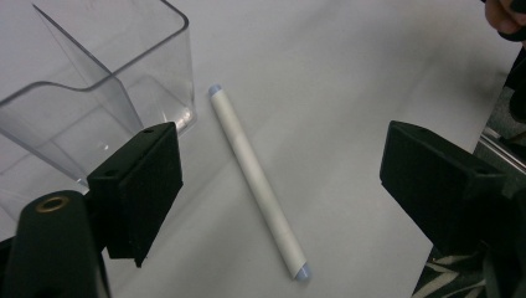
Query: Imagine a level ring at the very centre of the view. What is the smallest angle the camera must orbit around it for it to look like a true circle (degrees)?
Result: approx. 25°
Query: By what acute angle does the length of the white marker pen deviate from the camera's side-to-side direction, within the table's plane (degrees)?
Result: approx. 64°
